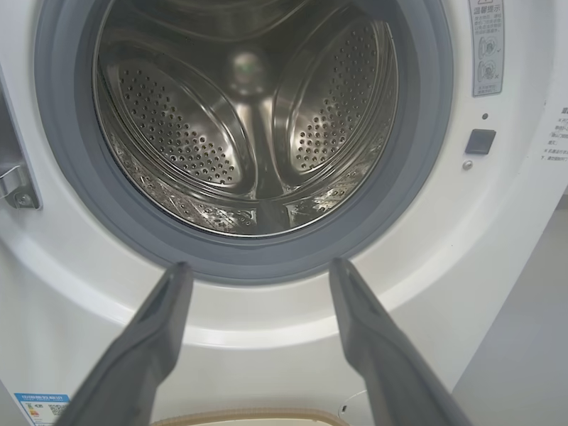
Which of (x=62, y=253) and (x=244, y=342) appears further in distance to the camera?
(x=244, y=342)

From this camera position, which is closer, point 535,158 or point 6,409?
point 535,158

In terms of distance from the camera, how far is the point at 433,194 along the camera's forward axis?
12.95 inches

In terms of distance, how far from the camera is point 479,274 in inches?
14.22

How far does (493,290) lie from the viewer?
376 millimetres

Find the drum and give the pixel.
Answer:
(249, 111)

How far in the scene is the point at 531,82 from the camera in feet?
0.902

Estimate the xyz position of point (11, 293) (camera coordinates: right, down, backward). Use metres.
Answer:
(-0.252, 0.075, -0.310)

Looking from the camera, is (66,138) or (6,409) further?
(6,409)

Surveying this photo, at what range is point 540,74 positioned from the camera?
269mm

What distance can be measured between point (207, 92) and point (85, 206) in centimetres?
31.8

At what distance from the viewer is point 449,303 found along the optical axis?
1.245 feet

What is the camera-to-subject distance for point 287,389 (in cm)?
43.0

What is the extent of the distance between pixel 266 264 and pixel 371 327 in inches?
10.87

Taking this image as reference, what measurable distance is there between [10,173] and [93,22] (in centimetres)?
12.9

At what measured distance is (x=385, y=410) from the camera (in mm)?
69

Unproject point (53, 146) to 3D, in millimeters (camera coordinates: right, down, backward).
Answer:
(-176, -51, -258)
